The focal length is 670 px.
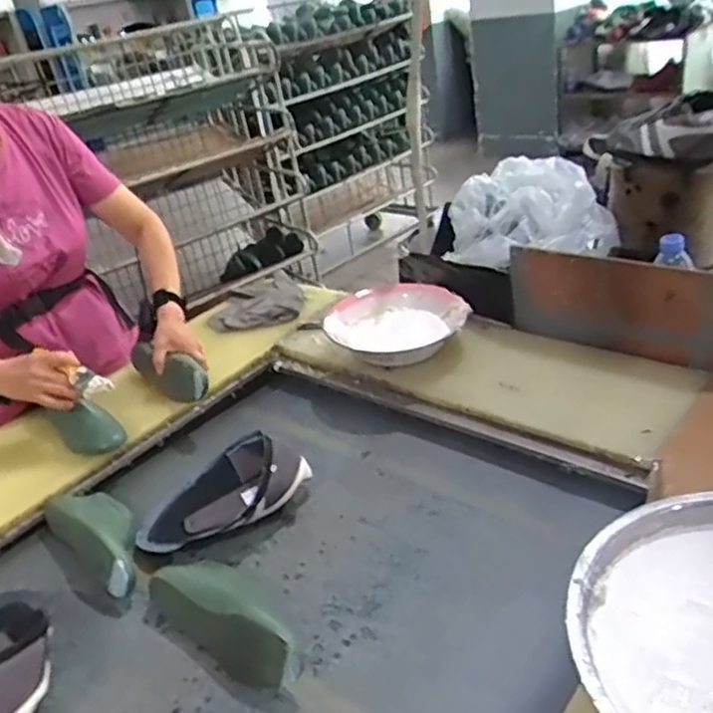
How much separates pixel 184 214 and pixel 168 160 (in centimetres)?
23.3

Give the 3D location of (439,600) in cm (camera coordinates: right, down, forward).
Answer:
(10.3, 30.3, 82.6)

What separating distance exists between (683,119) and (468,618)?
0.94m

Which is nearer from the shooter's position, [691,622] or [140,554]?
[691,622]

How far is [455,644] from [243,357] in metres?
0.84

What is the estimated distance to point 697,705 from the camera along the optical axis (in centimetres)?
52.9

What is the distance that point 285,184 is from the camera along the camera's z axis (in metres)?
2.74

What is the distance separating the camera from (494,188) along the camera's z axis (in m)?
1.40

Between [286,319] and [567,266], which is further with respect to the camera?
[286,319]

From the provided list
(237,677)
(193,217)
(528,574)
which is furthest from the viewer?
(193,217)

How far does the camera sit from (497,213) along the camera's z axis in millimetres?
1389

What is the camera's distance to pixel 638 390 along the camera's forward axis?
1039 mm

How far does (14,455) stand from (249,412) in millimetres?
404

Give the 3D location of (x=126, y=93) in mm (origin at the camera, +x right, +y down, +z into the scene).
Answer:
(-802, -920, 2329)

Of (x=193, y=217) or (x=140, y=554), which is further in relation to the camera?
(x=193, y=217)

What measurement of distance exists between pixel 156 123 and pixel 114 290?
1304 mm

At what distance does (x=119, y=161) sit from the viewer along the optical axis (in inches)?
101.62

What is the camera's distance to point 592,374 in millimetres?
1101

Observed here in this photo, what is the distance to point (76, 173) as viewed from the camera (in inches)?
49.12

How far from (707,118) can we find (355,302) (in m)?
0.69

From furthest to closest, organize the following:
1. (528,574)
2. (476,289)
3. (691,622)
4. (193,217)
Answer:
(193,217)
(476,289)
(528,574)
(691,622)

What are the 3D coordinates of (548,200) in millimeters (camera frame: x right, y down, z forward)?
(385, -313, 1338)

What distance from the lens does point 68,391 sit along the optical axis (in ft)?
3.53
